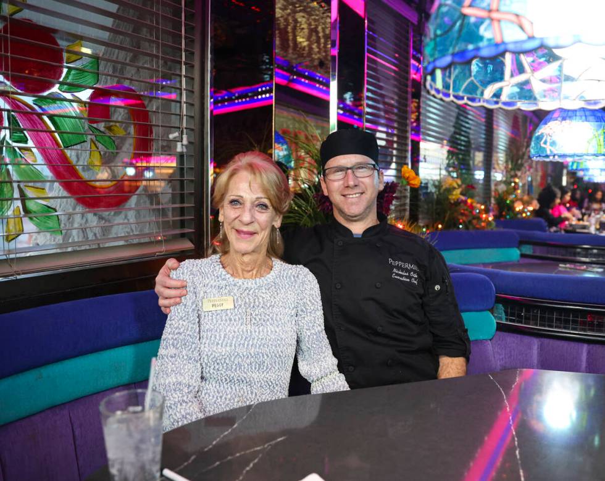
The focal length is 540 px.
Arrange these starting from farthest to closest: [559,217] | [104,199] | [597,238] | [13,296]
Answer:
[559,217], [597,238], [104,199], [13,296]

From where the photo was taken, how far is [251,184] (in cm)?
180

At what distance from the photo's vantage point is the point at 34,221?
6.91ft

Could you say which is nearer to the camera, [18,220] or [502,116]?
[18,220]

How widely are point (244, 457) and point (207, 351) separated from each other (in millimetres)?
658

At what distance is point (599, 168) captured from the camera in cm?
585

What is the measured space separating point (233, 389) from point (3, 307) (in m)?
0.90

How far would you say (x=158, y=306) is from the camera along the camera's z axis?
200 centimetres

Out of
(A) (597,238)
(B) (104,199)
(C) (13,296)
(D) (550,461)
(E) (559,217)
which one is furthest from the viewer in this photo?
(E) (559,217)

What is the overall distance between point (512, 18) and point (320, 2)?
137 centimetres

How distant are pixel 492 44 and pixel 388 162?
2034 millimetres

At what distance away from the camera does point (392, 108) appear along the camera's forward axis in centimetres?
570

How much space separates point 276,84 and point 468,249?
8.82 feet

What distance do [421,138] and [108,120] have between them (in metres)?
5.35

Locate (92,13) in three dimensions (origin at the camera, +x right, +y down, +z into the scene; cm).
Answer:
(-88, -95, 229)

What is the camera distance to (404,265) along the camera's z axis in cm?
218

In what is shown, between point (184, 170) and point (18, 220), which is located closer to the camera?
point (18, 220)

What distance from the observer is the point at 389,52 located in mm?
5574

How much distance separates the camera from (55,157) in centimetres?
217

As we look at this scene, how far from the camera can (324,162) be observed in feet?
7.75

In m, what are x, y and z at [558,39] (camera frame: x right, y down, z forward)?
(1.70, -1.33, 3.60)

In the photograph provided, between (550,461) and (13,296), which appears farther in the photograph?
(13,296)

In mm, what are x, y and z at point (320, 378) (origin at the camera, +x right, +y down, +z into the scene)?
(58, 436, 1721)
